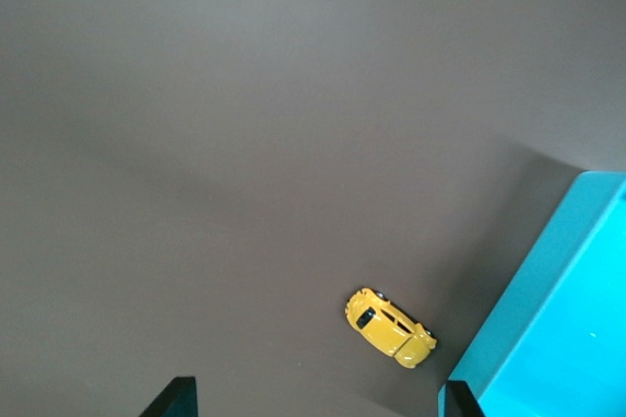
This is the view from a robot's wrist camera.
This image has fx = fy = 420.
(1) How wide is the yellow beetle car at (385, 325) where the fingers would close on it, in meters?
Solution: 0.047 meters.
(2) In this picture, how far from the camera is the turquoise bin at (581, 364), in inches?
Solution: 18.5 inches.
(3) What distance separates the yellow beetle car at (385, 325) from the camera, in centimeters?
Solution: 44.3 centimeters.
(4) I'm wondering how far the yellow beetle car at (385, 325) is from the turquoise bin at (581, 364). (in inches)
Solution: 9.0 inches.
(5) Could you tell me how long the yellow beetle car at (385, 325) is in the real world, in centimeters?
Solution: 10.4 centimeters.
